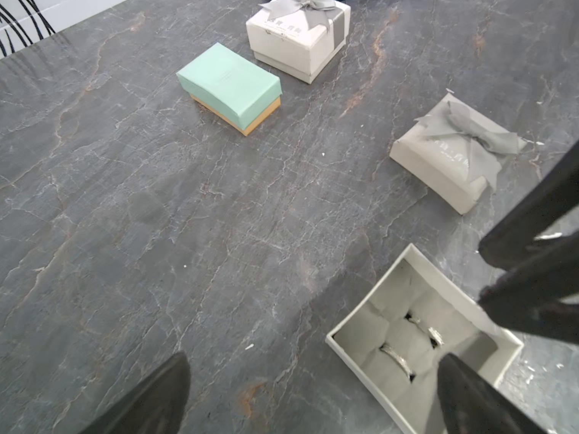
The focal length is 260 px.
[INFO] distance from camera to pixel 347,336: 161 millimeters
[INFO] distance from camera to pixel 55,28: 362 millimeters
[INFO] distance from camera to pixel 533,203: 84 millimeters
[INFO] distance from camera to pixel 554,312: 76 millimeters
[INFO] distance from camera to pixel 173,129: 251 millimeters
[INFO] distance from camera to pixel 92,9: 369 millimeters
